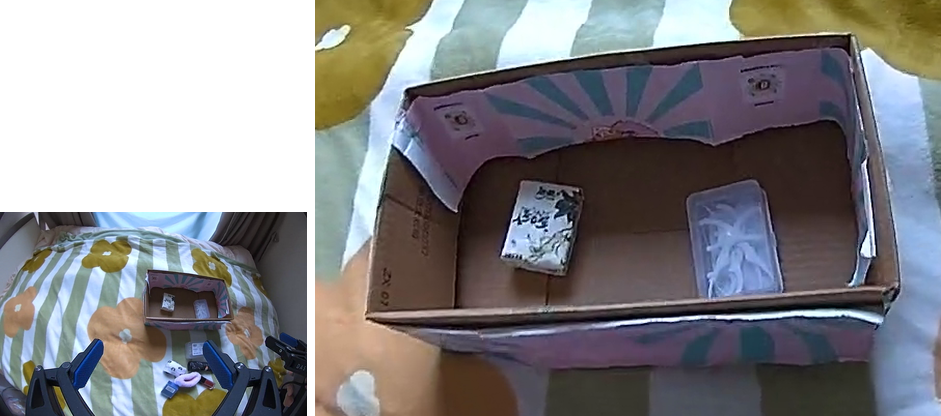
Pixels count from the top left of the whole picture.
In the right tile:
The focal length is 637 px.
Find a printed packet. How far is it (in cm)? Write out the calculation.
Position in the image: (544, 228)
Endpoints: (532, 272), (552, 183)
Apparent size = √((552 − 532)² + (272 − 183)²) = 91 px
Physical size ≈ 6.7 cm
Distance = focal length × physical size / apparent size = 637 × 6.7 / 91 = 46.9 cm
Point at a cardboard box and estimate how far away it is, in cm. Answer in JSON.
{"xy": [415, 244], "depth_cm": 41.3}
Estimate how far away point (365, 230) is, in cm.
49.0
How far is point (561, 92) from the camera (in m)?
0.419
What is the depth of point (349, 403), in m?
0.428
